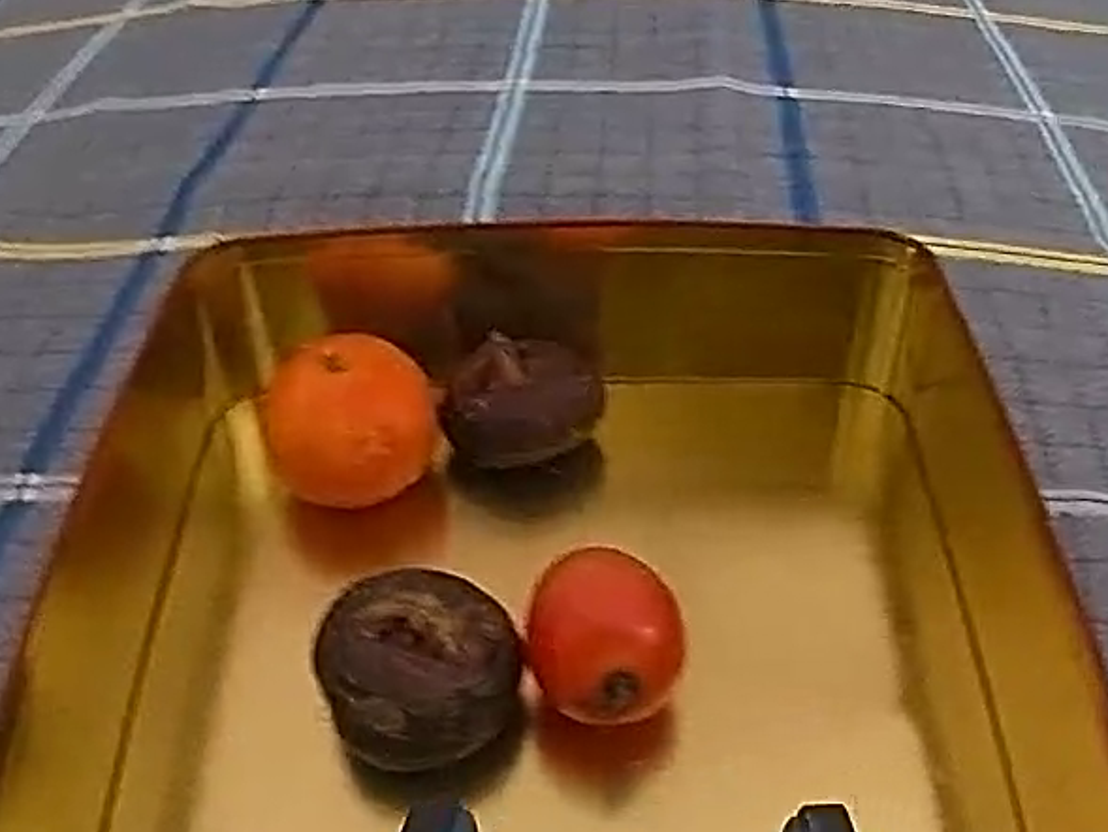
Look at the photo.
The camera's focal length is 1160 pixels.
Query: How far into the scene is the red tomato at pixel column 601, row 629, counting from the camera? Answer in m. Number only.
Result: 0.208
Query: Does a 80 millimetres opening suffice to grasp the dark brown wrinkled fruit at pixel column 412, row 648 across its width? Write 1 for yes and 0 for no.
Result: 1
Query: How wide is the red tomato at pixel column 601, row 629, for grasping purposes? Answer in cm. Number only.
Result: 2.9
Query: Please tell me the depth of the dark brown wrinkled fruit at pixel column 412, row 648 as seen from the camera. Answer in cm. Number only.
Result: 20.6
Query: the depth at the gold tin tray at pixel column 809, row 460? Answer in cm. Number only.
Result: 28.0
